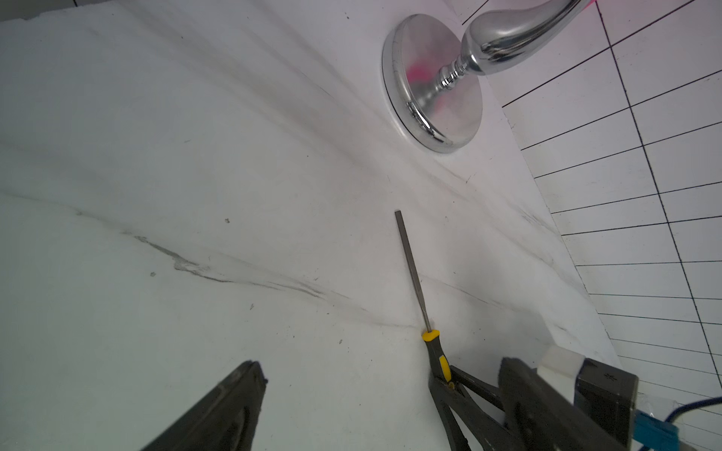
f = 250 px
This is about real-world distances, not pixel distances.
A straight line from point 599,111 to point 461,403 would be 41 centimeters long.
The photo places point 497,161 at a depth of 39 centimeters.
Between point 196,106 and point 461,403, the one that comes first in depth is point 196,106.
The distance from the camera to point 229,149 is 18 centimeters.
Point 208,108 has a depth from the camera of 17 centimeters.
